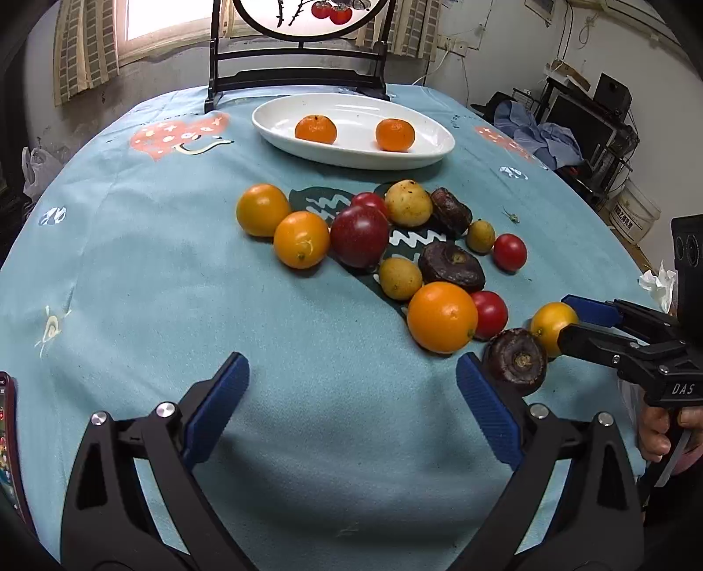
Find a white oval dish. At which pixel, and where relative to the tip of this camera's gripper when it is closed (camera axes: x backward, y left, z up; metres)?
(422, 154), offset (-0.100, -0.067, 0.152)

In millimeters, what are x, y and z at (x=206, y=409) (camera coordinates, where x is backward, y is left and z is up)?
(-71, 47, -42)

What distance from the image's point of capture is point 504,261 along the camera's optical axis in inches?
7.66

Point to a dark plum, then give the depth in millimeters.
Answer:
(359, 236), 159 millimeters

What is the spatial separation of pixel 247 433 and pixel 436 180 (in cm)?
29.0

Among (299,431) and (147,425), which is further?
(299,431)

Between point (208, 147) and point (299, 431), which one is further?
point (208, 147)

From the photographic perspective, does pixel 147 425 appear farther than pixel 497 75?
No

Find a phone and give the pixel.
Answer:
[9, 439]

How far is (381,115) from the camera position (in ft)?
1.24

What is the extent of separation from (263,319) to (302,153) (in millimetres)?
167

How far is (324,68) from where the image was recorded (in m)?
0.43

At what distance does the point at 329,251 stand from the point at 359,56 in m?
0.50

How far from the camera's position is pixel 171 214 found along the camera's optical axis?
18.4 cm

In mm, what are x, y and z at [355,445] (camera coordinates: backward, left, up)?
(-108, -2, -78)

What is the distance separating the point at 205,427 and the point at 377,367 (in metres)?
0.09

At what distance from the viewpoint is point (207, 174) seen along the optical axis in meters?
0.23

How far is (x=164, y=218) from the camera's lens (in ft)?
0.59

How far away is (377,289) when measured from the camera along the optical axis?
171mm

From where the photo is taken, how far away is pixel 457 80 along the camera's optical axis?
1.03 meters

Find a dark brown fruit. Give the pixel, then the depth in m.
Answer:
(516, 360), 0.128 m

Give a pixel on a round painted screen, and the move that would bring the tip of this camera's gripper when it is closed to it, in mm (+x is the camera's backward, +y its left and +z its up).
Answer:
[299, 75], offset (-296, 105, 447)

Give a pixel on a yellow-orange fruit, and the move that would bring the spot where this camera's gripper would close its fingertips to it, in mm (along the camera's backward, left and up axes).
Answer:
(552, 325), offset (-6, -129, 4)
